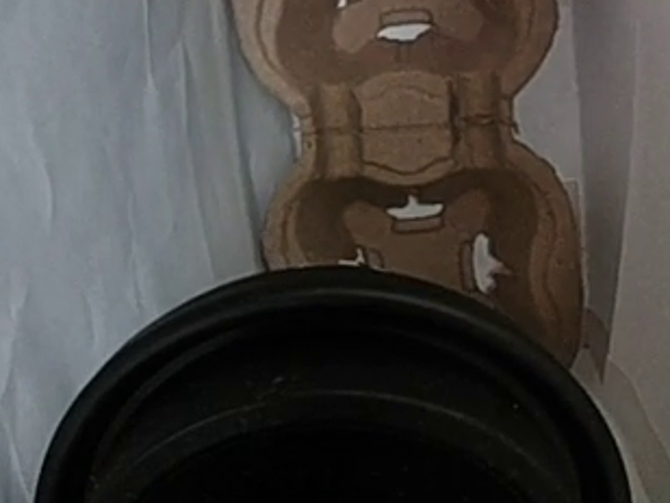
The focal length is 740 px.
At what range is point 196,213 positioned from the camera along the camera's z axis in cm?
27.1

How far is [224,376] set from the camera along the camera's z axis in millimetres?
86

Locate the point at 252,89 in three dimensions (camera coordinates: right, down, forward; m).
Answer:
(-0.031, -0.061, 0.272)

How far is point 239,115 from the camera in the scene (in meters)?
0.272

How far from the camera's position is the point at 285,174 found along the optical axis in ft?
0.915

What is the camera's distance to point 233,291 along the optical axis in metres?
0.093

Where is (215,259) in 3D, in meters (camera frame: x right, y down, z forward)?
(-0.045, 0.003, 0.278)

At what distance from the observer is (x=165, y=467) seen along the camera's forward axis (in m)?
0.078

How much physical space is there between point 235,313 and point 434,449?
0.030 metres

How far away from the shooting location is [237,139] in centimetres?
27.4

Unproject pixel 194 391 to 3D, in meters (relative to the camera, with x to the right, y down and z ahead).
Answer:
(-0.016, 0.016, 0.085)

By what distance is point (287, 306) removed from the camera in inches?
3.56

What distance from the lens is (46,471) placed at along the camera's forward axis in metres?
0.094
